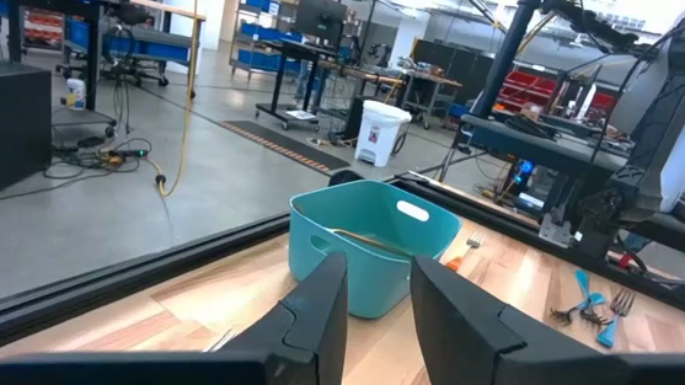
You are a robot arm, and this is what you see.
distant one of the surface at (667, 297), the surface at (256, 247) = The surface at (667, 297).
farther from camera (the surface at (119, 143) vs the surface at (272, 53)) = The surface at (272, 53).
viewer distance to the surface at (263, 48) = 5.3 metres.
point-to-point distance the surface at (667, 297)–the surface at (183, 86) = 5.9 metres.
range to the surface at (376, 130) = 4.4 metres.
